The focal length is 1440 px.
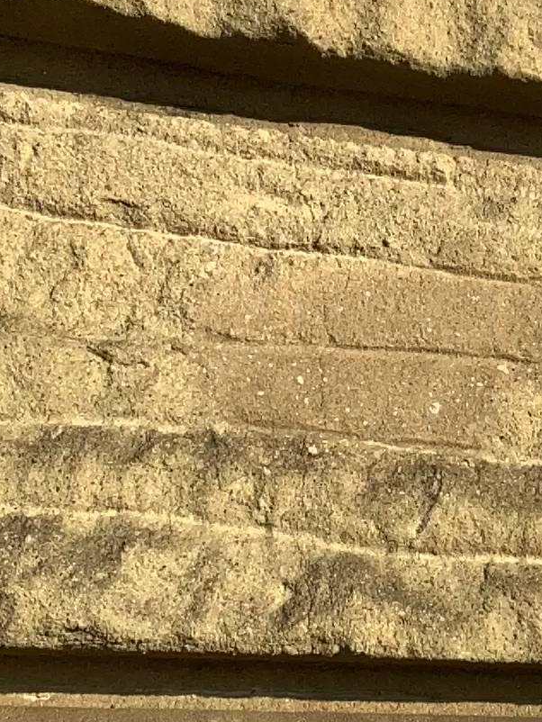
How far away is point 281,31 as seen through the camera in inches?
47.8

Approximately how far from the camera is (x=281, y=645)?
3.49ft

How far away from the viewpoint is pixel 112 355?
43.8 inches

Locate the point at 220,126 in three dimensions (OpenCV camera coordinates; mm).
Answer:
(-42, -198, 1219)

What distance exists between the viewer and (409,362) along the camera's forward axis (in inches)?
46.2

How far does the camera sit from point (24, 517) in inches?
41.3

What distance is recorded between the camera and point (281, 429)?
1122mm

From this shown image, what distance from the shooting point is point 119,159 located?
118 cm

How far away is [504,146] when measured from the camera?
4.36 ft

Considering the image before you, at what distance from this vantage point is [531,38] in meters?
1.28
